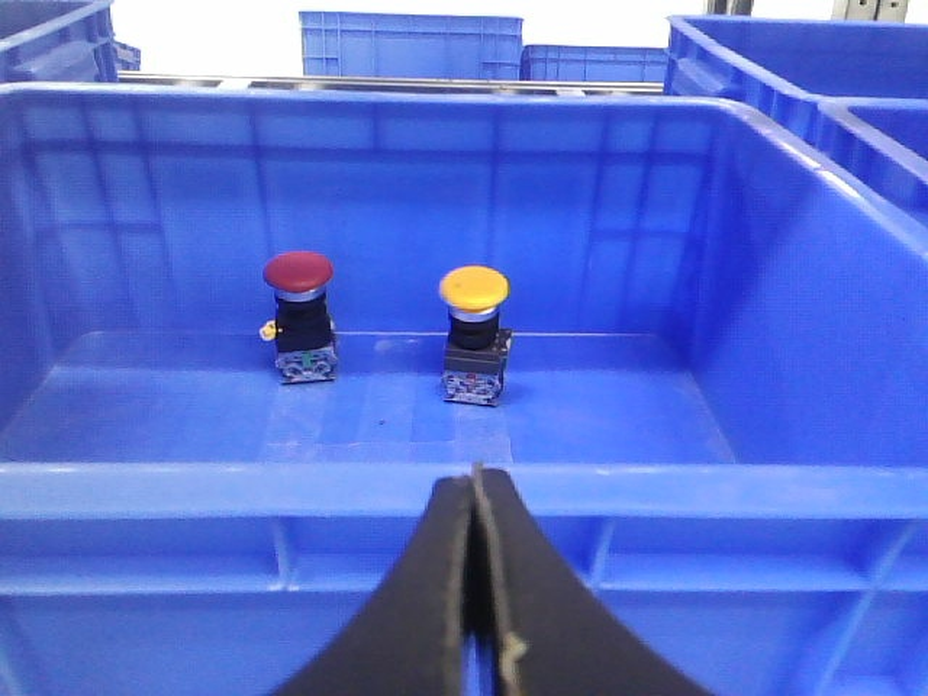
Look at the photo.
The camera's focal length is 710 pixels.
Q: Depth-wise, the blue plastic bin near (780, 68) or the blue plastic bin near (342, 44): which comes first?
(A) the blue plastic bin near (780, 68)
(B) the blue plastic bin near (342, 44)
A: (A) the blue plastic bin near (780, 68)
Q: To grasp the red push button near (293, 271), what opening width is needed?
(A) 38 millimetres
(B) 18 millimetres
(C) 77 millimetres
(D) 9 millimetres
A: (A) 38 millimetres
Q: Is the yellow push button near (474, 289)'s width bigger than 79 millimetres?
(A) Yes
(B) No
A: (B) No
